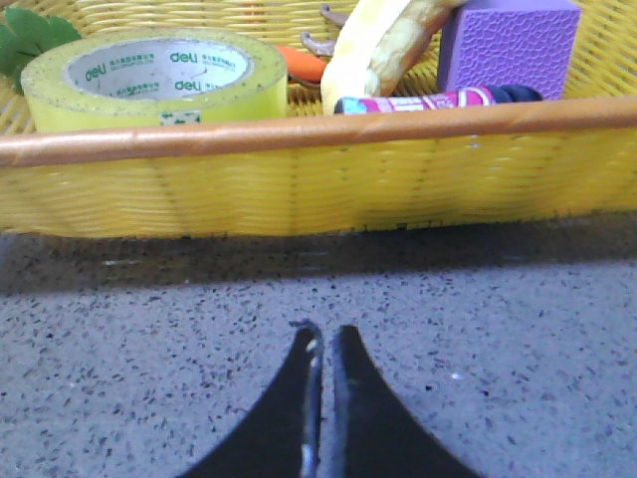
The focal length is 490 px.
viewer distance to pixel (118, 405):
148 mm
pixel (466, 232) distance from pixel (583, 276):
49 mm
depth at pixel (466, 232):
218 mm
depth of pixel (100, 45):
237 mm
